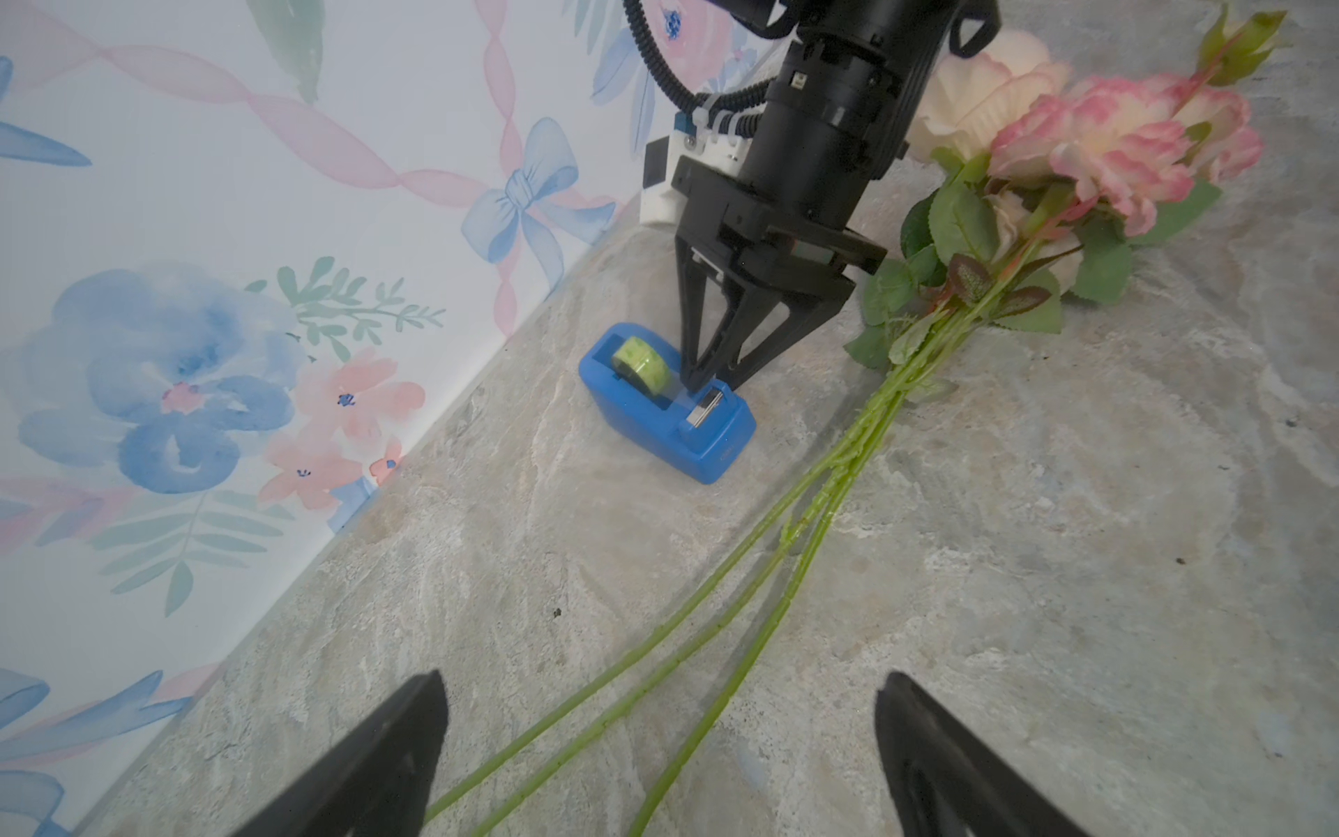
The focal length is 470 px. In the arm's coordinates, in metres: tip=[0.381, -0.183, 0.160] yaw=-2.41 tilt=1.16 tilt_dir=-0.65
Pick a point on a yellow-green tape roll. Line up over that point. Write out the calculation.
Yellow-green tape roll: at (639, 364)
Going straight down, the gripper lands at: (798, 750)
Error right in the picture ~ -0.053 m
Error up in the picture ~ 0.185 m
Picture right, in the arm's axes = (cos(yaw), sin(yaw)) = (cos(-2.41), sin(-2.41)) = (-0.744, -0.668)
Picture up, in the arm's axes = (-sin(yaw), cos(yaw)) = (0.668, -0.744)
Move = error right * picture right + error up * picture up = -0.053 * (-0.744, -0.668) + 0.185 * (0.668, -0.744) = (0.163, -0.102) m
Goal = tip + move = (0.381, -0.183) + (0.163, -0.102) = (0.544, -0.285) m
Distance to move = sqrt(0.163**2 + (-0.102)**2) = 0.192 m
Already lined up (within 0.02 m)? 0.192 >= 0.02, so no
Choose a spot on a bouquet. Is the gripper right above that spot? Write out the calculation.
Bouquet: at (1090, 167)
Going straight down, the gripper lands at: (798, 750)
Error right in the picture ~ 0.174 m
Error up in the picture ~ 0.188 m
Picture right, in the arm's axes = (cos(yaw), sin(yaw)) = (cos(-2.41), sin(-2.41)) = (-0.744, -0.668)
Picture up, in the arm's axes = (-sin(yaw), cos(yaw)) = (0.668, -0.744)
Move = error right * picture right + error up * picture up = 0.174 * (-0.744, -0.668) + 0.188 * (0.668, -0.744) = (-0.004, -0.256) m
Goal = tip + move = (0.381, -0.183) + (-0.004, -0.256) = (0.377, -0.439) m
Distance to move = sqrt((-0.004)**2 + (-0.256)**2) = 0.256 m
Lined up (within 0.02 m)? 0.256 >= 0.02, so no
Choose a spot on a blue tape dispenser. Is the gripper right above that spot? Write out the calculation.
Blue tape dispenser: at (694, 428)
Going straight down, the gripper lands at: (798, 750)
Error right in the picture ~ -0.025 m
Error up in the picture ~ 0.142 m
Picture right, in the arm's axes = (cos(yaw), sin(yaw)) = (cos(-2.41), sin(-2.41)) = (-0.744, -0.668)
Picture up, in the arm's axes = (-sin(yaw), cos(yaw)) = (0.668, -0.744)
Move = error right * picture right + error up * picture up = -0.025 * (-0.744, -0.668) + 0.142 * (0.668, -0.744) = (0.113, -0.089) m
Goal = tip + move = (0.381, -0.183) + (0.113, -0.089) = (0.494, -0.272) m
Distance to move = sqrt(0.113**2 + (-0.089)**2) = 0.144 m
Lined up (within 0.02 m)? 0.144 >= 0.02, so no
